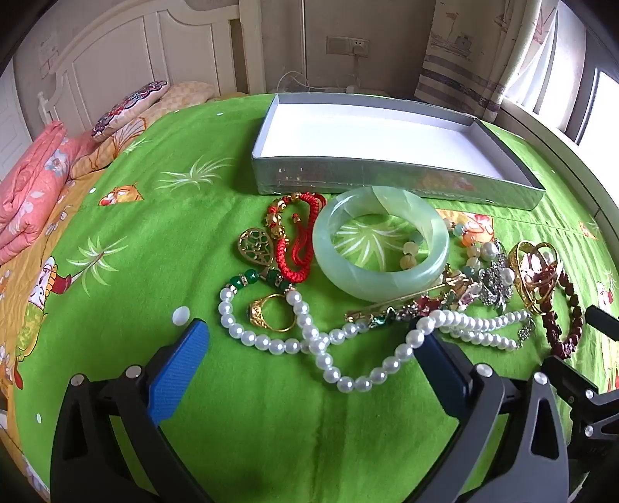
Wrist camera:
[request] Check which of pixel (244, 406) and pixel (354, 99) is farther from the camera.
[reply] pixel (354, 99)
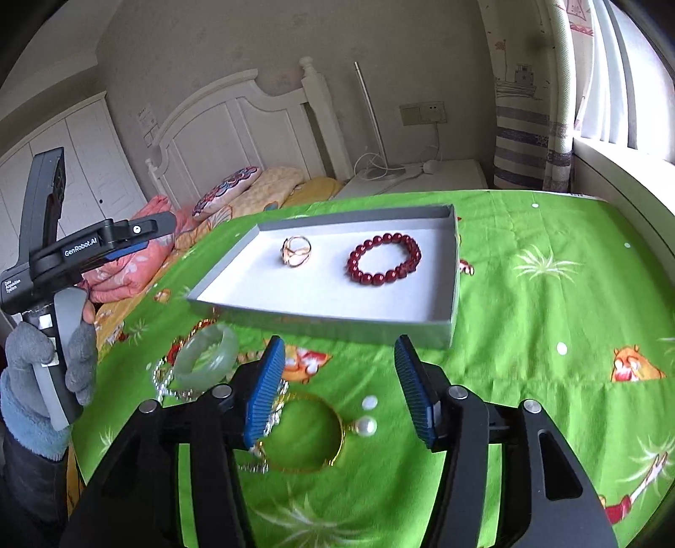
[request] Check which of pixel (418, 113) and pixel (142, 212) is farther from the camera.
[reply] pixel (142, 212)
